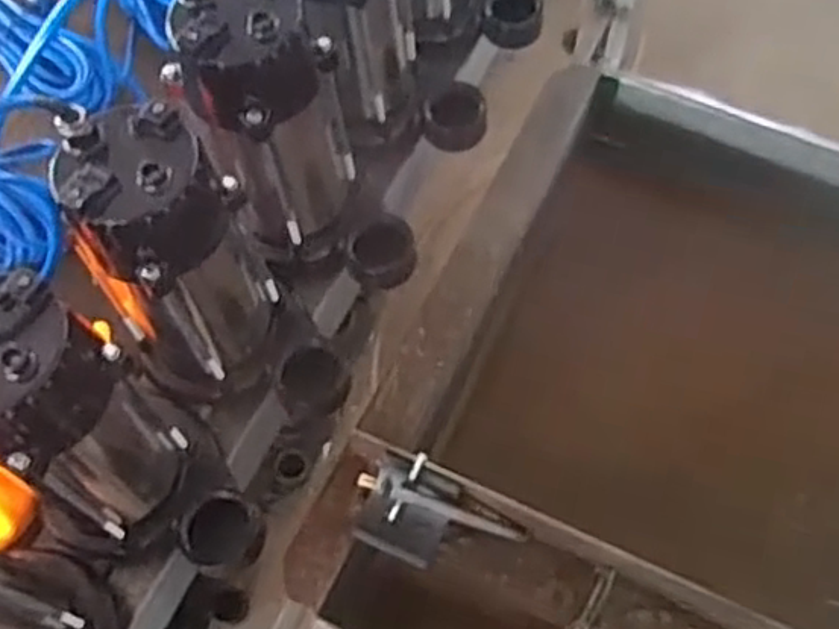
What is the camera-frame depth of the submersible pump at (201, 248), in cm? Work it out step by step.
Edges: (106, 110), (300, 419)
Actual size parallel to the image plane ≈ 24.2 cm
Size in the image = √((300 − 106)² + (419 − 110)²) = 365 px
Focal length ≈ 950 px
Depth = focal length × actual size / size in the image = 950 × 24.2 / 365 = 63.0 cm
